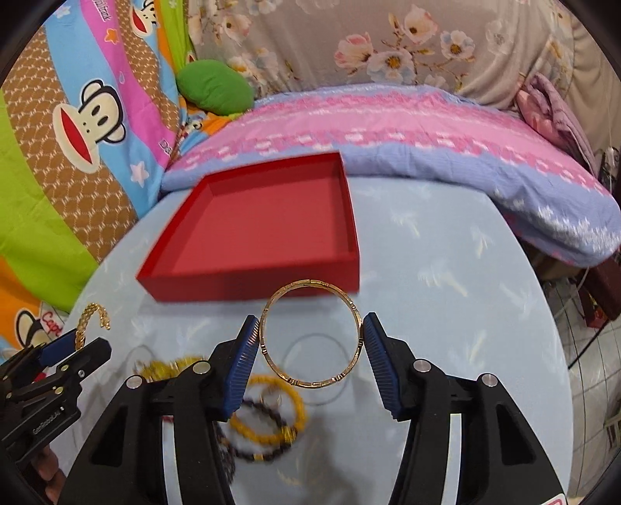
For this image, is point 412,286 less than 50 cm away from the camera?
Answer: Yes.
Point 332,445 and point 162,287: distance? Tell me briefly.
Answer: Roughly 22.3 cm in a straight line.
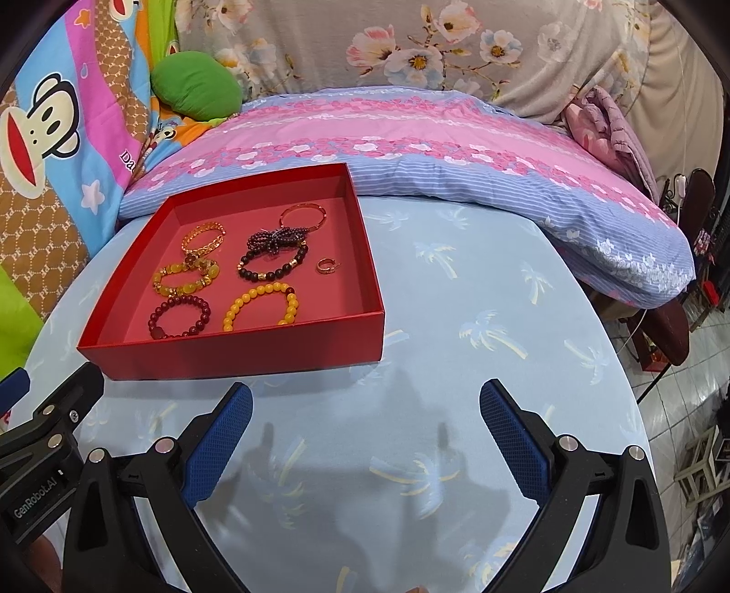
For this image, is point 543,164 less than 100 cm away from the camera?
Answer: Yes.
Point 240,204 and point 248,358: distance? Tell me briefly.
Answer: Roughly 24.1 cm in a straight line.
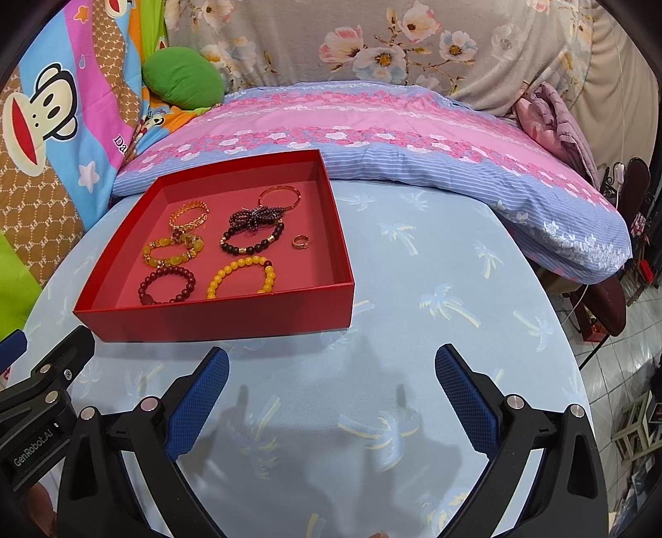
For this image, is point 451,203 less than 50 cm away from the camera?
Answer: Yes.
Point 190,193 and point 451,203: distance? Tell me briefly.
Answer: Roughly 36.9 cm in a straight line.
